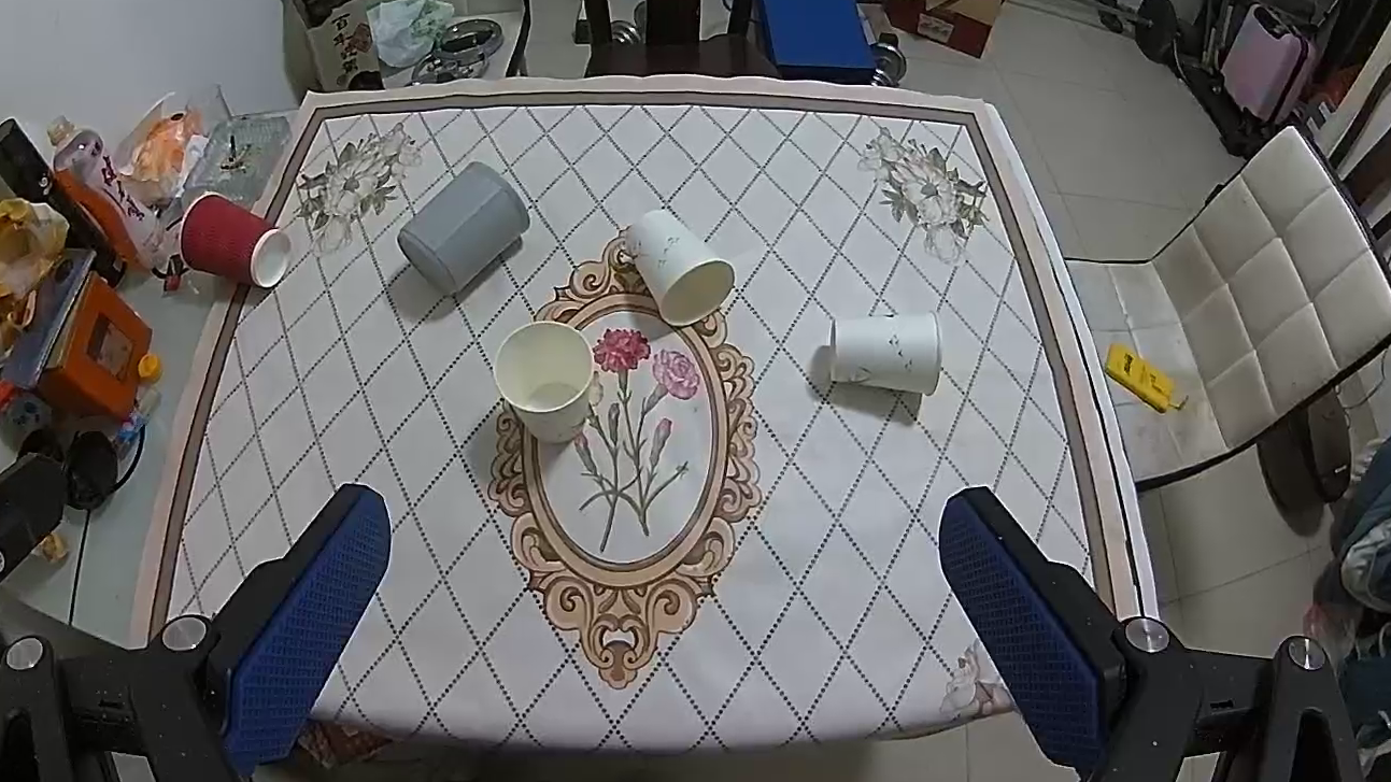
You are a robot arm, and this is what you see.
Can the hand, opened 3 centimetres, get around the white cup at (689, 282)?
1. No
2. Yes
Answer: 1
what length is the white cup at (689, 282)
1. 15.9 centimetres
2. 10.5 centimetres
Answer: 2
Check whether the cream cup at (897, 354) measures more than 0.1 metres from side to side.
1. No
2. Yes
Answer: 1
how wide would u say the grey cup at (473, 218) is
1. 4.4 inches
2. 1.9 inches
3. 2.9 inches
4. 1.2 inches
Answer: 1
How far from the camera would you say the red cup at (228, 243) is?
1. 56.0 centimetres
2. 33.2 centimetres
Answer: 1
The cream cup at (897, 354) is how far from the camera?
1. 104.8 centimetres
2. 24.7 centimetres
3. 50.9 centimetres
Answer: 3
